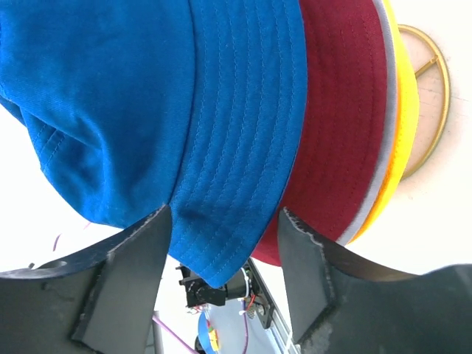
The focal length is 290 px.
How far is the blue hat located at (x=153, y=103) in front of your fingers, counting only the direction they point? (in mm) Approx. 29 mm.
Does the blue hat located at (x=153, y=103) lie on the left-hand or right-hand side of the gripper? For the blue hat located at (x=153, y=103), it's left.
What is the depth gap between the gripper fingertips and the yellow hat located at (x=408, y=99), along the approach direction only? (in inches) I'd say 1.9 in.
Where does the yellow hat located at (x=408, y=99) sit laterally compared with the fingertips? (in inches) Close to 3.8 in right.
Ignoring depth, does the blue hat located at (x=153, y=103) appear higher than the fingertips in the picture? Yes.
